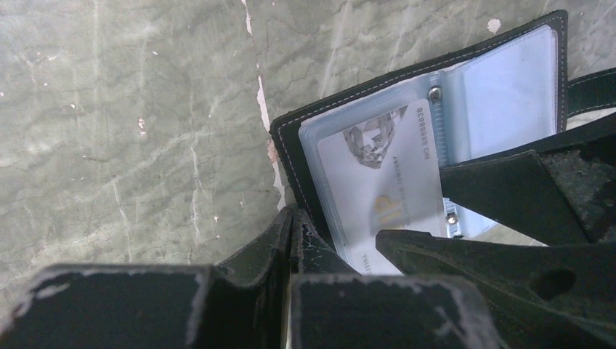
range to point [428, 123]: 14 centimetres
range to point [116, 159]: 12 centimetres
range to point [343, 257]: 15 centimetres
